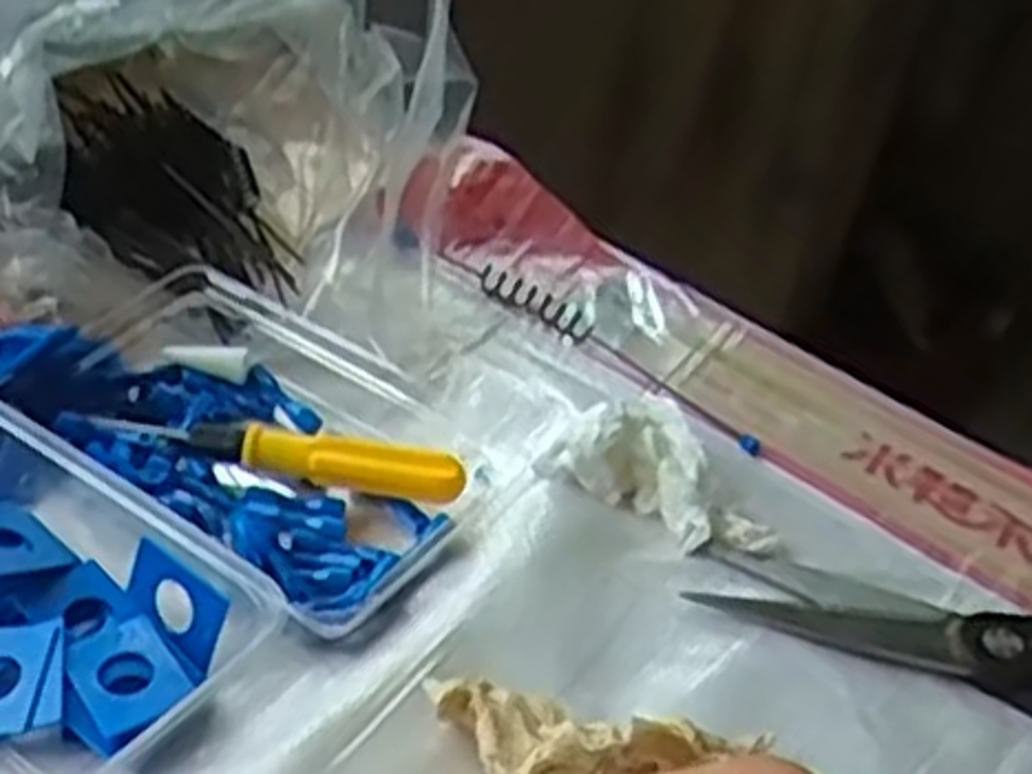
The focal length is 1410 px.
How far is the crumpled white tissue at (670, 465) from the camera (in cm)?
52.6
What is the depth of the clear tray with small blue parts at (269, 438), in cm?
52.4
